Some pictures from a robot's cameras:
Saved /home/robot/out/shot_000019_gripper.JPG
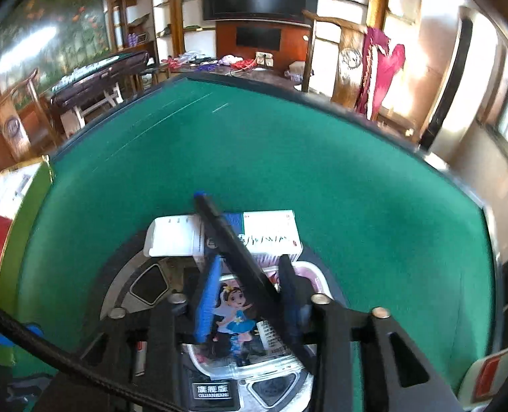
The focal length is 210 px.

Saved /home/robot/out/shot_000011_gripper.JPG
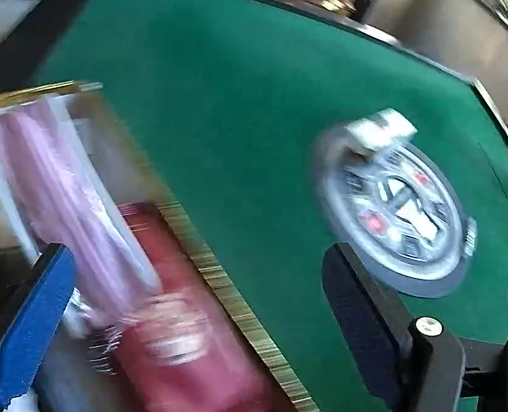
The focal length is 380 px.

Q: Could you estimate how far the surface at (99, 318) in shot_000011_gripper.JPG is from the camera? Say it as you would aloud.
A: One hundred sixty-six millimetres
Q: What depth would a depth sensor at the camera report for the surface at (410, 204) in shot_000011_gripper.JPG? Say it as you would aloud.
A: Three hundred ninety-one millimetres
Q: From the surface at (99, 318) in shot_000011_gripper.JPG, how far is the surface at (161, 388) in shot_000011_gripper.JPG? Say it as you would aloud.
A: Forty-five millimetres
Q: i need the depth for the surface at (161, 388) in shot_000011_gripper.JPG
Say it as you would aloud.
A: One hundred sixty-one millimetres
